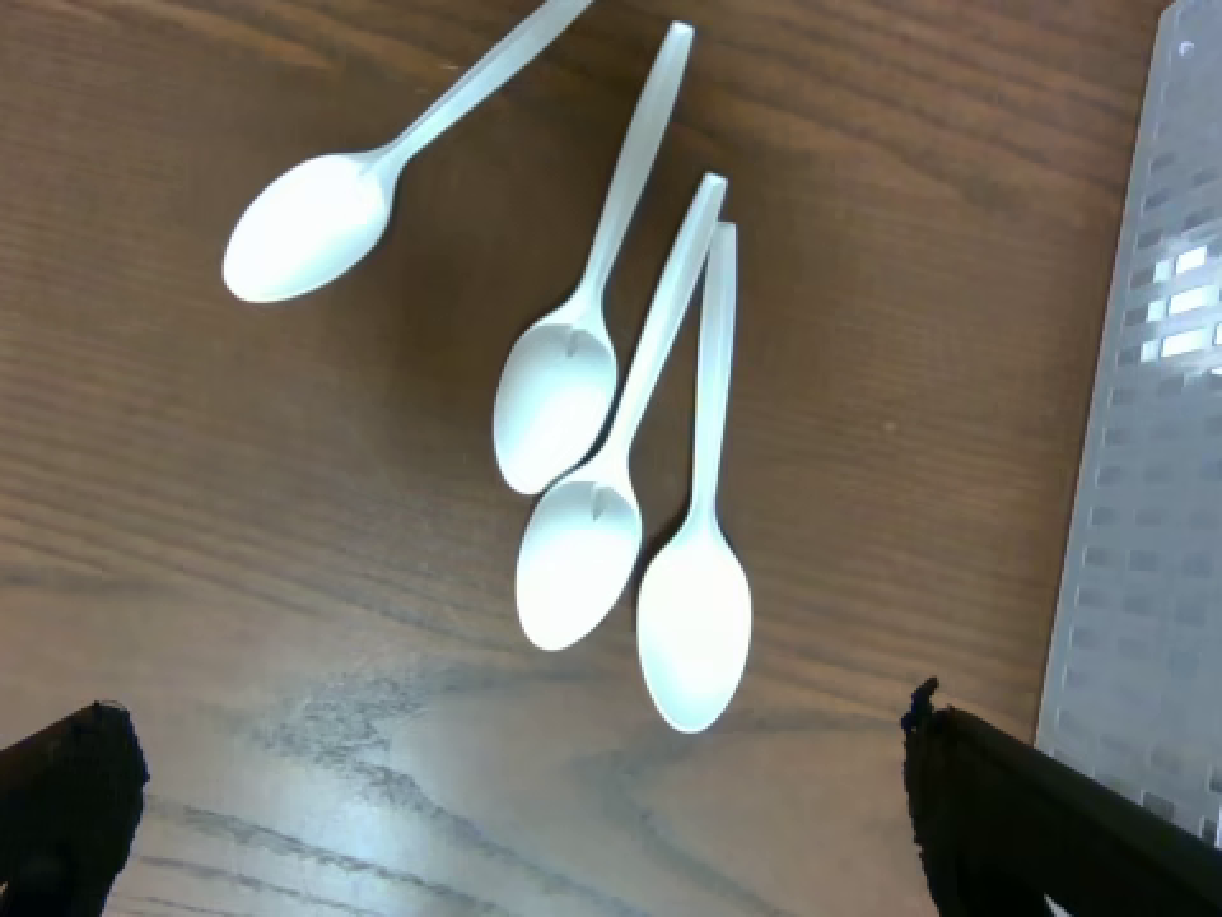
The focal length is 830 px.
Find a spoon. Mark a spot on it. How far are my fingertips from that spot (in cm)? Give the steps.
Where the fingertips would meet: pixel (506, 753), depth ~ 9.5 cm
Spoon: pixel (579, 546), depth ~ 27.3 cm
Forward = object depth - fingertip depth = 27.3 - 9.5 = 17.8 cm
Right of the fingertips ~ 2.2 cm
Down from the fingertips ~ -0.5 cm
Straight-line distance = sqrt(forward**2 + right**2 + down**2) = sqrt(17.8**2 + 2.2**2 + (-0.5)**2) = 17.9 cm
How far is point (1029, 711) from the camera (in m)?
0.284
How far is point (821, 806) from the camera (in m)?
0.280
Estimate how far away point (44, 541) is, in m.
0.270
